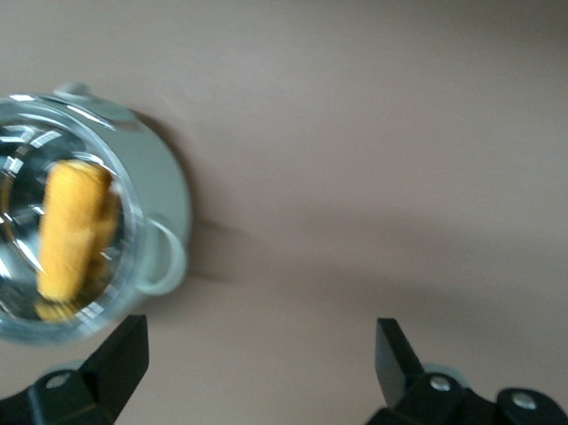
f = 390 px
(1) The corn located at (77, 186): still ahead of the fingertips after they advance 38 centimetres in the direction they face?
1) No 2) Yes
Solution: 1
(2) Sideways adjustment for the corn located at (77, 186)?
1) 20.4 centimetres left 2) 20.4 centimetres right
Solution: 1
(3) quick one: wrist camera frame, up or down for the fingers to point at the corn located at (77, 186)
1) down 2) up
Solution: 2
